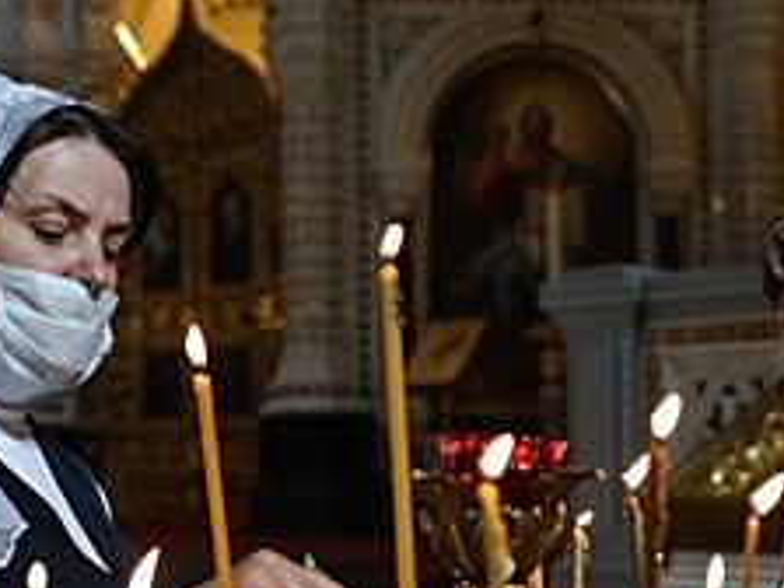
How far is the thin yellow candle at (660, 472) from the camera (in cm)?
103.7
